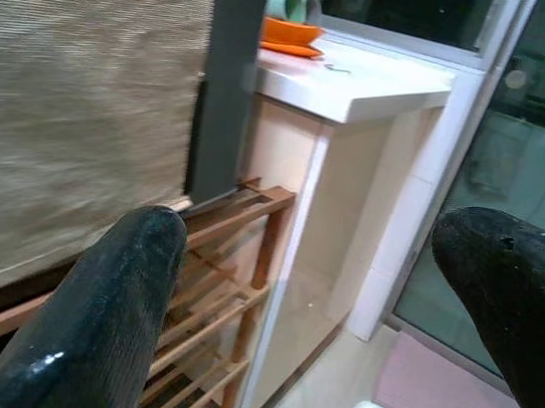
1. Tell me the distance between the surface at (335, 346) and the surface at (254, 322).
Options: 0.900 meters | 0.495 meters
0.495 meters
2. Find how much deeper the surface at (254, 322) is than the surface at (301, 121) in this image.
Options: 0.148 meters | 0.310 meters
0.148 meters
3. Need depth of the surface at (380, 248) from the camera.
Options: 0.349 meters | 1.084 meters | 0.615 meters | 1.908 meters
1.084 meters
